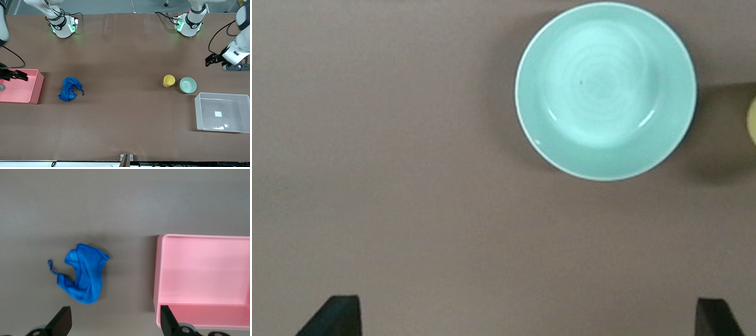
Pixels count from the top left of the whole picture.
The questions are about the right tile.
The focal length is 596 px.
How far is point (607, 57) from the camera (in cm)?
43.2
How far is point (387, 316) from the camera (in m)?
0.468
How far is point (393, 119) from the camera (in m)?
0.438
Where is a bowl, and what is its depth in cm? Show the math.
Location: (604, 91)
Edge pixels: (516, 91), (697, 91)
Span in the image = 697 - 516 = 181 px
True span ≈ 12.4 cm
Depth = focal length · true span / span in the image = 596 · 12.4 / 181 = 40.8 cm
